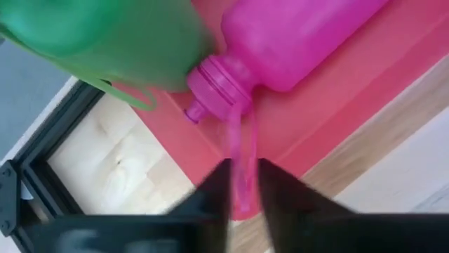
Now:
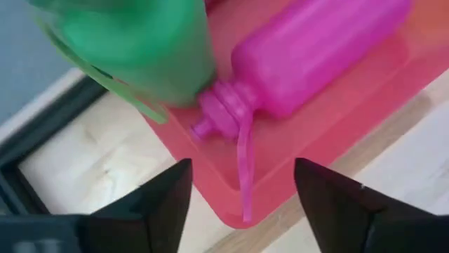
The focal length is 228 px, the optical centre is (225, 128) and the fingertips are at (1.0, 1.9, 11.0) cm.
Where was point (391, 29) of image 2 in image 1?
out of view
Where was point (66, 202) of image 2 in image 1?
[88, 191]
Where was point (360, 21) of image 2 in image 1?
out of view
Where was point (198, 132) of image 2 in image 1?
[192, 117]
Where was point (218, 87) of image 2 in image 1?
[205, 65]
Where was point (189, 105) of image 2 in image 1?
[185, 88]
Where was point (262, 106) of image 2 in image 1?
[260, 81]
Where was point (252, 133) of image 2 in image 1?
[253, 113]
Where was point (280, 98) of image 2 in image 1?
[277, 70]
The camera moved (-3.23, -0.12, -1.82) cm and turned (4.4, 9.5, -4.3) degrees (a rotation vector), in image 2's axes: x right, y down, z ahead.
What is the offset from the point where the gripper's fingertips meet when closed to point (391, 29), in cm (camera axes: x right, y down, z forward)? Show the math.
Match in image 1: out of view, so can't triangulate
Depth ≈ 18.4 cm
Right of the camera ≈ 13.5 cm
Down from the camera ≈ -8.1 cm
From the fingertips = (right, down, depth) - fingertips = (13.5, -8.1, 18.4) - (1.0, 1.9, 11.0) = (12.5, -10.0, 7.4) cm
Is that point where the fingertips would close? no
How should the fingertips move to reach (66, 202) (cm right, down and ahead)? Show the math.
Match in image 1: (88, 191)
Lens distortion: small
Corrected for the turn = (88, 191) rotated by (-4.4, -9.5, 4.3) degrees = (20, 206)
Shift in x = 20 - 66 = -46 px
Pixels from centre = 20 - 225 = -205 px
Depth = (focal length · move right - pixels from centre · move ahead) / shift = (228 · (-3.23) - (-205) · (-1.82)) / (-46) = (-736.44 - 373.1) / (-46) = -1109.54 / (-46) = 24.1 cm
Right of the camera ≈ -17.0 cm
Down from the camera ≈ 7.8 cm
From the fingertips = (right, down, depth) - fingertips = (-17.0, 7.8, 24.1) - (1.0, 1.9, 11.0) = (-18.0, 5.9, 13.1) cm
Is that point where the fingertips would close? no
